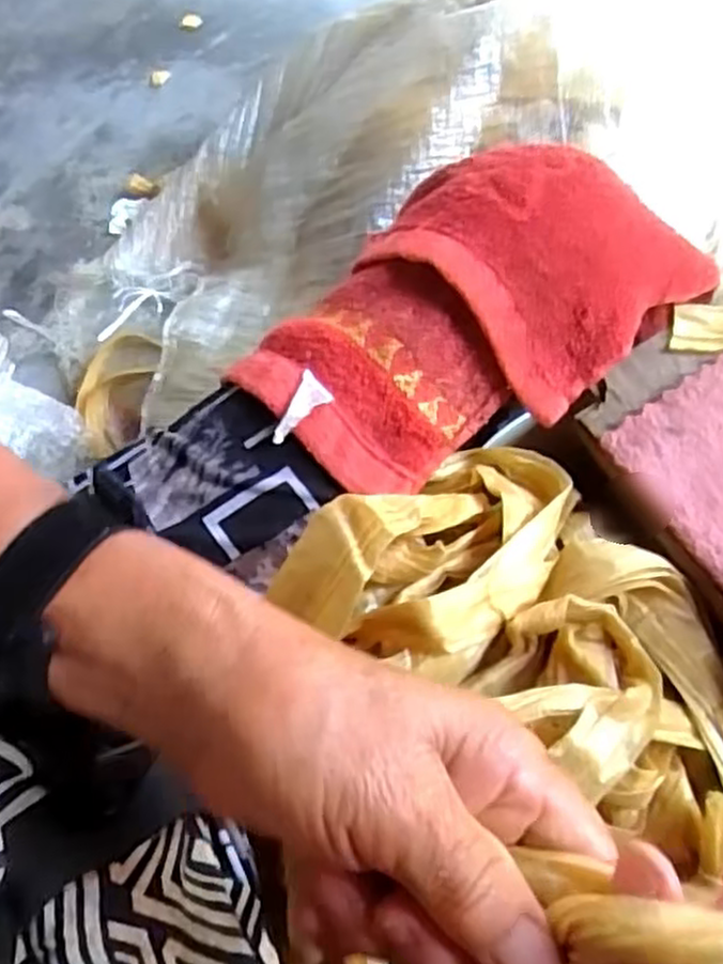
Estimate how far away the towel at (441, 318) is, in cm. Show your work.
Edges: (326, 473), (624, 182)
True span ≈ 19.3 cm
Apparent span = sqrt((624 - 326)^2 + (473 - 182)^2) = 417 px
Focal length ≈ 810 px
Distance from the camera = focal length * true span / apparent span = 810 * 19.3 / 417 = 37.5 cm
